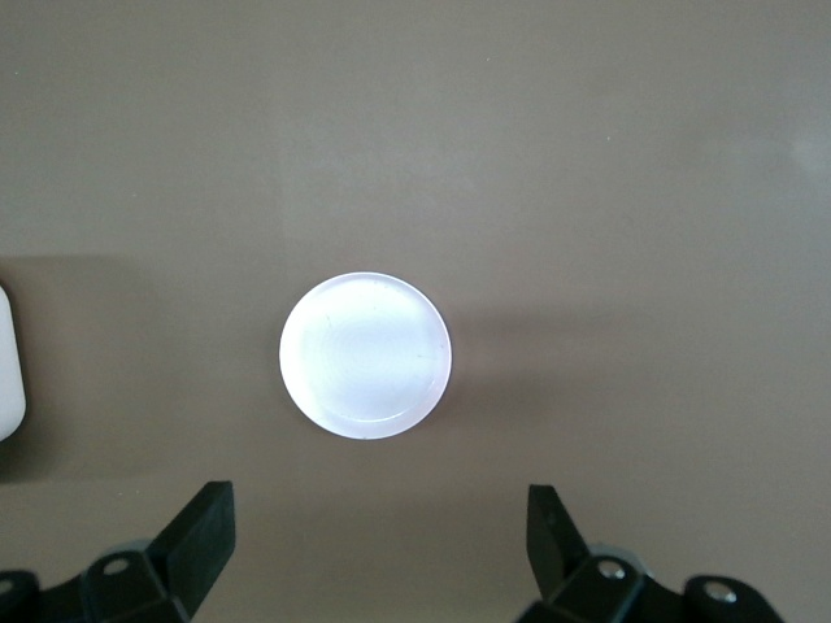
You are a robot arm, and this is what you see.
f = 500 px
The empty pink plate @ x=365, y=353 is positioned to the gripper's left.
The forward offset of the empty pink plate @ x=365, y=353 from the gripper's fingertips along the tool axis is fifteen inches.
